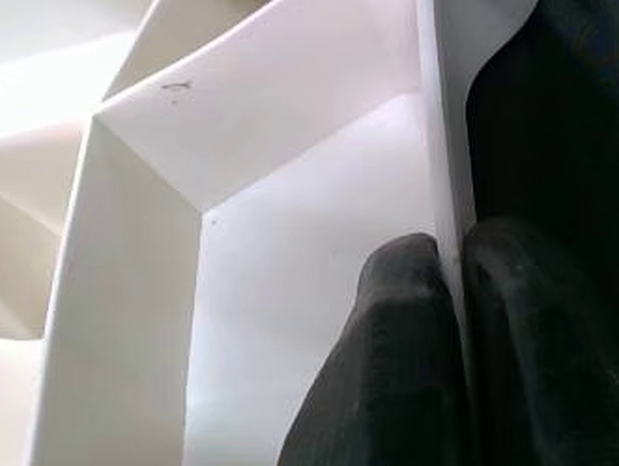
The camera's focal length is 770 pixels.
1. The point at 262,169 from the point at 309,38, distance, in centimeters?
3.1 cm
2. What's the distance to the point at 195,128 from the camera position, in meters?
0.135 m
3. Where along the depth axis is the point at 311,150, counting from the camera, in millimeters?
142 mm
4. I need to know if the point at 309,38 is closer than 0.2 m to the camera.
yes
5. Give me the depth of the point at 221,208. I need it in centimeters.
14.9 cm
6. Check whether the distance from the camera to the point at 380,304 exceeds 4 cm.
yes
